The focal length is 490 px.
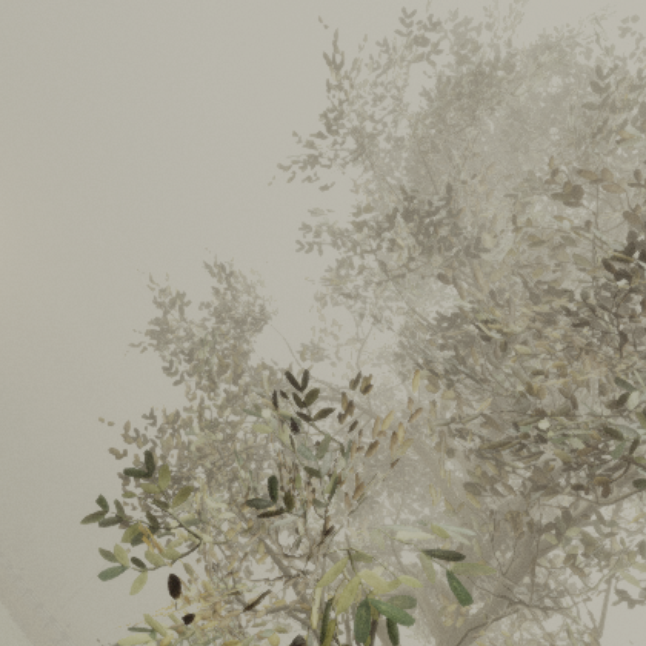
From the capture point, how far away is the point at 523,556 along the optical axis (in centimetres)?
628

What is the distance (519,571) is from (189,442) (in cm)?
480

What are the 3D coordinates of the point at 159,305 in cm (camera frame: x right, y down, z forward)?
(-298, -32, 870)

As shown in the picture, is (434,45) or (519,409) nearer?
(519,409)

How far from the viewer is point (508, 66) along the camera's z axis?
728cm

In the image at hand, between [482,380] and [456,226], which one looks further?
[456,226]

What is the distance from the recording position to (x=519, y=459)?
3.89 metres

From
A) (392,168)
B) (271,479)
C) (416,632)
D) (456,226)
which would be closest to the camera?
(271,479)

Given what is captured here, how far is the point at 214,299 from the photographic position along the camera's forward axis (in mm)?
11624

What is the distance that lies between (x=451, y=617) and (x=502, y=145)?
9860mm

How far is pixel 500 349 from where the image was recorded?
169 inches

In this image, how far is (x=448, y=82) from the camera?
7275mm

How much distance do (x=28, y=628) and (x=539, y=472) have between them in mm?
33235

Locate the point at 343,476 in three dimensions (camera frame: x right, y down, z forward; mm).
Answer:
(121, 975, 3139)

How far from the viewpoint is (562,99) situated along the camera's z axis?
8.42 m

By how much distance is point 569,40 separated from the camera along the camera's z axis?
8287 mm

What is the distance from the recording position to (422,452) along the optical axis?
894 centimetres

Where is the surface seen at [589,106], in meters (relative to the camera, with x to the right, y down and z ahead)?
(2.84, -2.32, 5.51)

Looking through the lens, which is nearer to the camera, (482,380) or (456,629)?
(482,380)

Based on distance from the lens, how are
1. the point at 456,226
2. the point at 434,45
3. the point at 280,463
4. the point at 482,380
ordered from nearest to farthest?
the point at 280,463, the point at 482,380, the point at 456,226, the point at 434,45
